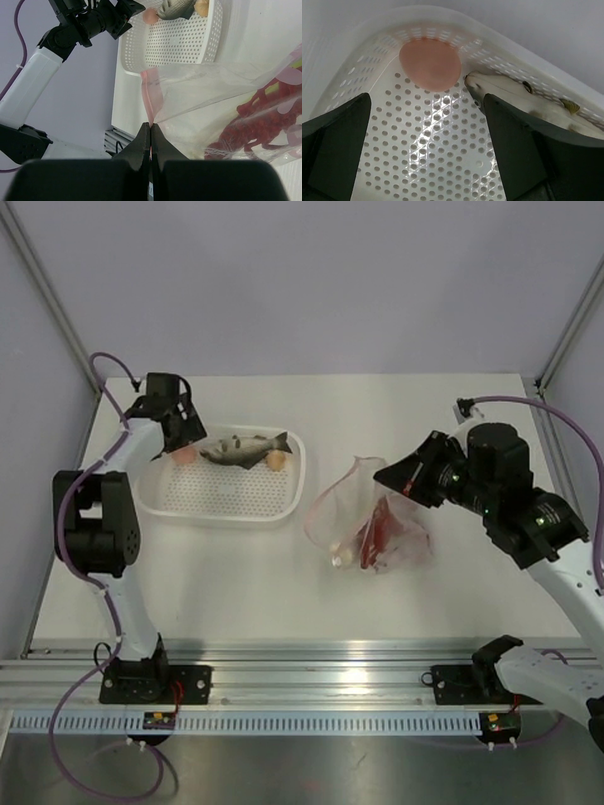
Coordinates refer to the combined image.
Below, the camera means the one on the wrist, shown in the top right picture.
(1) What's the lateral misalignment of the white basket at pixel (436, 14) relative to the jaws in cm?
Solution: right by 0.6
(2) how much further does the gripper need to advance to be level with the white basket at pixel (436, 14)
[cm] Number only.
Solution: 8.3
